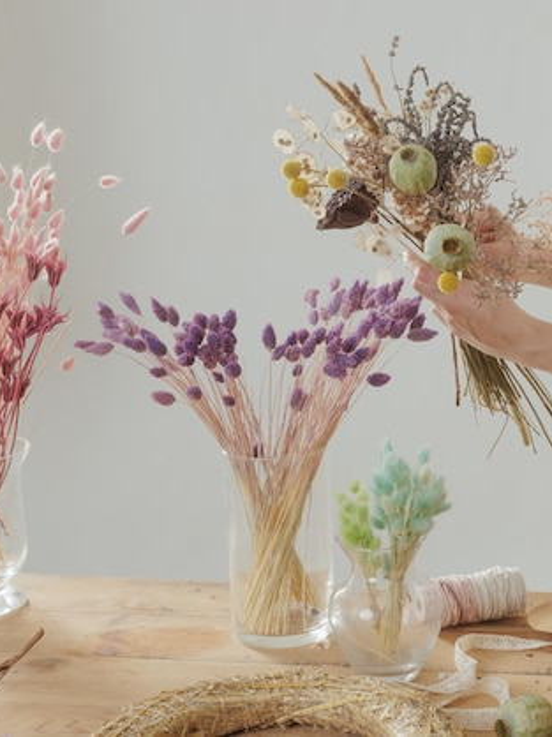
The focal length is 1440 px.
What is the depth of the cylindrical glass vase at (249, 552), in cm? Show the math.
Opposite edges: (263, 458), (270, 649)
Real span ~ 25.6 cm
Span in the image = sqrt((270 - 263)**2 + (649 - 458)**2) = 191 px
Distance = focal length * real span / span in the image = 1440 * 25.6 / 191 = 193.0 cm
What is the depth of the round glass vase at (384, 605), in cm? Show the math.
Opposite edges: (386, 550), (386, 679)
Real span ~ 16.3 cm
Span in the image = 679 - 550 = 129 px
Distance = focal length * real span / span in the image = 1440 * 16.3 / 129 = 182.0 cm
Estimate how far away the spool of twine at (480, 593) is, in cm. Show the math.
Opposite edges: (441, 602), (527, 589)
Real span ~ 11.9 cm
Span in the image = sqrt((527 - 441)**2 + (602 - 589)**2) = 87 px
Distance = focal length * real span / span in the image = 1440 * 11.9 / 87 = 197.0 cm
